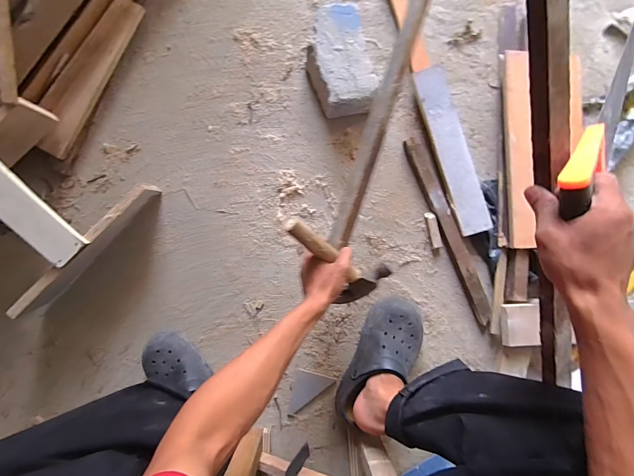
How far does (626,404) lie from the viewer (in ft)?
0.900

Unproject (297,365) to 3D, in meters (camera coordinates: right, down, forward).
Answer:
(-0.044, 0.278, 0.702)

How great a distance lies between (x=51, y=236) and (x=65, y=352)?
0.279m

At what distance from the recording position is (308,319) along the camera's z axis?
46.9 centimetres

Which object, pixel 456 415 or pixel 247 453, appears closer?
pixel 456 415

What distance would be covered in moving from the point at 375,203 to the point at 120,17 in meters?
0.711

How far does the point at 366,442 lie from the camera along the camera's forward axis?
0.621 metres

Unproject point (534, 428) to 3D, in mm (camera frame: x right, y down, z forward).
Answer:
(259, 228, 398)

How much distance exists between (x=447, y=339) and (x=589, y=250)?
45.9cm

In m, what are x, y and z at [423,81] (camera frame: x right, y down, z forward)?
(0.220, -0.324, 0.690)

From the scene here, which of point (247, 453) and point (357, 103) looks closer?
point (247, 453)

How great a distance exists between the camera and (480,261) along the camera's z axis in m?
0.720

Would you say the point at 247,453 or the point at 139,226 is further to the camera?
the point at 139,226

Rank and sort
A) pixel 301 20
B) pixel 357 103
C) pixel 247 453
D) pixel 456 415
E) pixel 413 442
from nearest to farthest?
1. pixel 456 415
2. pixel 413 442
3. pixel 247 453
4. pixel 357 103
5. pixel 301 20

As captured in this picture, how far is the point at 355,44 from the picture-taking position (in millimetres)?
669

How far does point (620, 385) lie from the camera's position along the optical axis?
0.278 meters

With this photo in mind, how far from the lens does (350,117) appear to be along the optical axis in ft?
2.426

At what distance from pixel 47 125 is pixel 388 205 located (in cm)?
76.0

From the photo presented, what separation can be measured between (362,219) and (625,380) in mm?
492

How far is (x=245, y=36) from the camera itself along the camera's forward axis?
0.747 meters

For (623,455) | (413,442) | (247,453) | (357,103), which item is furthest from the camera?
(357,103)

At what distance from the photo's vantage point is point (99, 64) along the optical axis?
719mm

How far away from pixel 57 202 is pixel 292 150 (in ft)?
1.856
